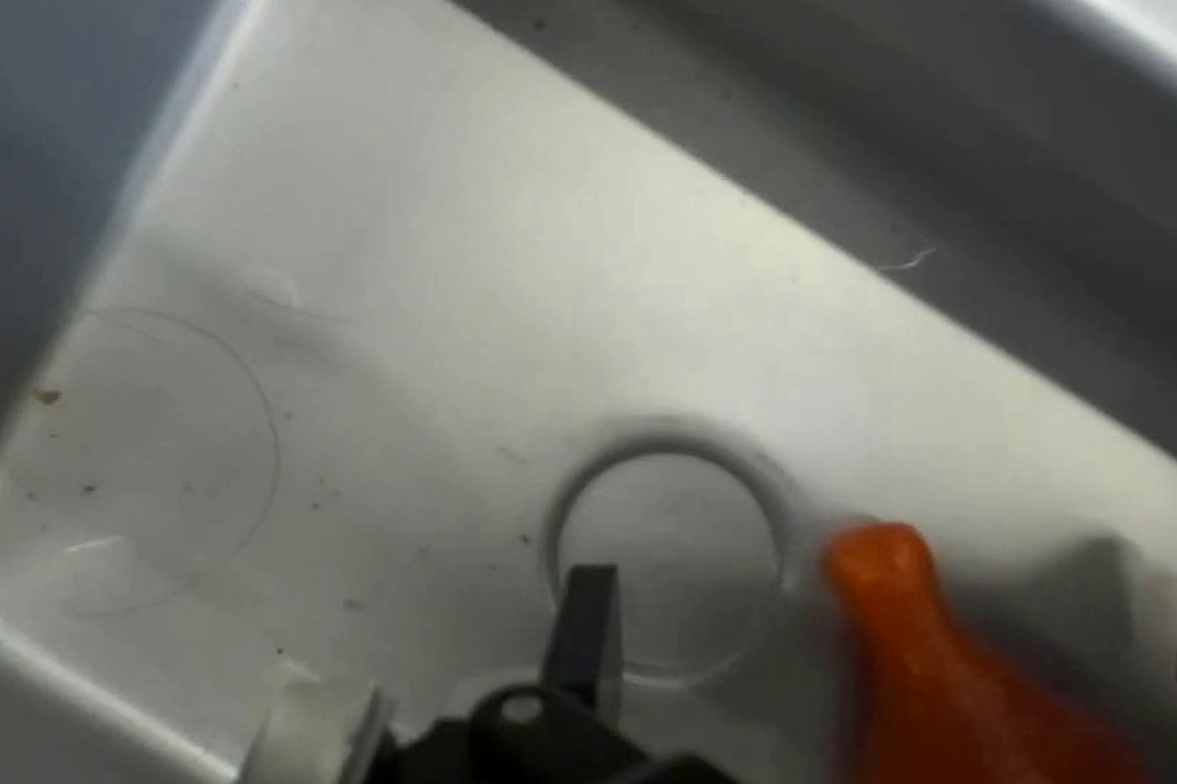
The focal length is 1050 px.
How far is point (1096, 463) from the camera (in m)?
0.180
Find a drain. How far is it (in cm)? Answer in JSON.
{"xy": [664, 517], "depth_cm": 18.3}
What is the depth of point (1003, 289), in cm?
17.7
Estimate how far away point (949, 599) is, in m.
0.184
